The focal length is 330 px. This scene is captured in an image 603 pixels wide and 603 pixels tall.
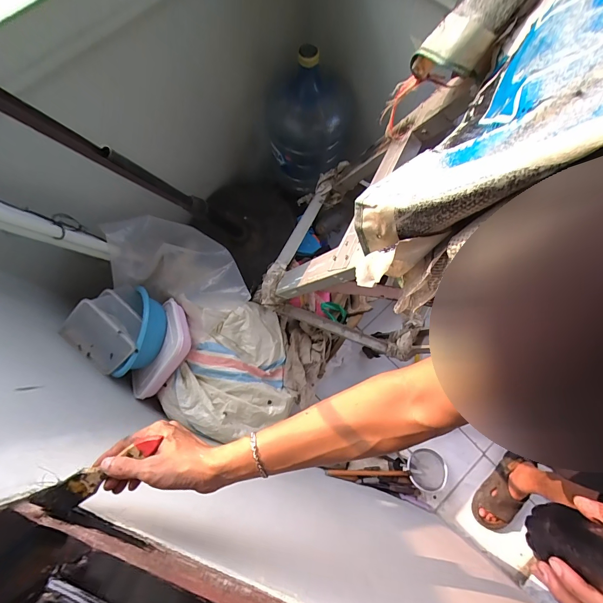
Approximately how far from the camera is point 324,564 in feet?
1.505

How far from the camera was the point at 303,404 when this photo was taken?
3.067 feet

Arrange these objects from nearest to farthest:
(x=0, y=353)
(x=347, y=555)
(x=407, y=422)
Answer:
(x=407, y=422) → (x=347, y=555) → (x=0, y=353)

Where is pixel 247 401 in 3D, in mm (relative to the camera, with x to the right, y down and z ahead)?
(-146, 272, 900)

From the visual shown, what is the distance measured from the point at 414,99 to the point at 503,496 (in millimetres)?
1152

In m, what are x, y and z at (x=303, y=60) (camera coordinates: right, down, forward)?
(0.004, -0.543, 0.743)

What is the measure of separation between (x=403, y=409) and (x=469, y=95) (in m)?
0.456

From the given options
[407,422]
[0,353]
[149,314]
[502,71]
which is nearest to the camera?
[407,422]

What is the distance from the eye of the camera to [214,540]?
420mm

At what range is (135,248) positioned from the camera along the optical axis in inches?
35.95

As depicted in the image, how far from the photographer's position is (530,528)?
0.314 metres

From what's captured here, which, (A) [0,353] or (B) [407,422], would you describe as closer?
(B) [407,422]

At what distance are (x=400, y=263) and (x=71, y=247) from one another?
2.536 ft

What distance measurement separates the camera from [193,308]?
932 millimetres

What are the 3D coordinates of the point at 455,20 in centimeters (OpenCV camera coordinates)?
(16.8, -30.6, 36.0)

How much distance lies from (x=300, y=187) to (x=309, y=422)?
0.934 meters

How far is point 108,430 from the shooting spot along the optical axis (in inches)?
25.90

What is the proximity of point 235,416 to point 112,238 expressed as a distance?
577 mm

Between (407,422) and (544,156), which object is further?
(407,422)

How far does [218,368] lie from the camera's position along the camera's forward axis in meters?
0.886

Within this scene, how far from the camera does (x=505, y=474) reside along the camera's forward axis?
108.0 cm

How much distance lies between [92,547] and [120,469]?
0.082 m

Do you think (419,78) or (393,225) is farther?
(419,78)
